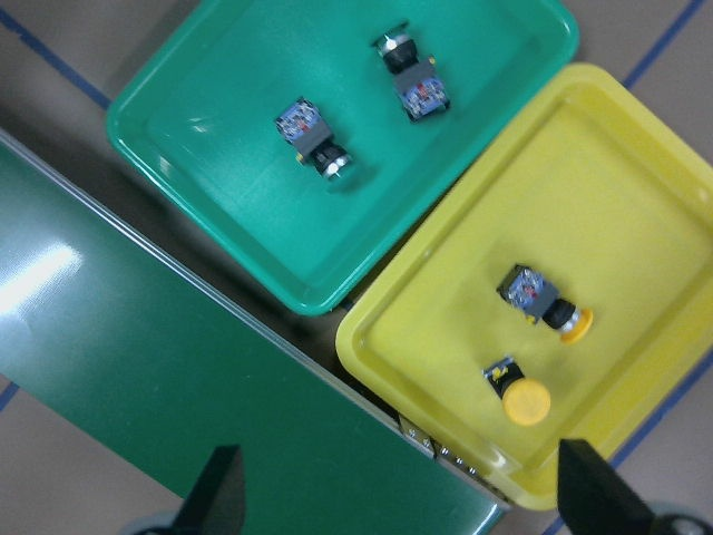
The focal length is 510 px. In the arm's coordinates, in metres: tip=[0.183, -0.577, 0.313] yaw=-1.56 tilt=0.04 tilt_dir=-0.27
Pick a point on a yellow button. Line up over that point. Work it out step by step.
Yellow button: pixel (526, 398)
Going straight down, the gripper lands at: (370, 317)
Gap right in the picture: about 0.120 m
Gap up in the picture: about -0.059 m
Picture right, in the arm's axes = (cos(yaw), sin(yaw)) = (cos(-1.56), sin(-1.56)) = (0.011, -1.000)
Picture up, in the arm's axes = (-sin(yaw), cos(yaw)) = (1.000, 0.011)
Move = gap right * picture right + gap up * picture up = 0.120 * (0.011, -1.000) + (-0.059) * (1.000, 0.011) = (-0.058, -0.121) m
New position = tip + move = (0.183, -0.577) + (-0.058, -0.121) = (0.125, -0.698) m
Distance to move = sqrt((-0.058)^2 + (-0.121)^2) = 0.134 m
Already lined up (within 0.02 m)? 0.134 >= 0.02, so no
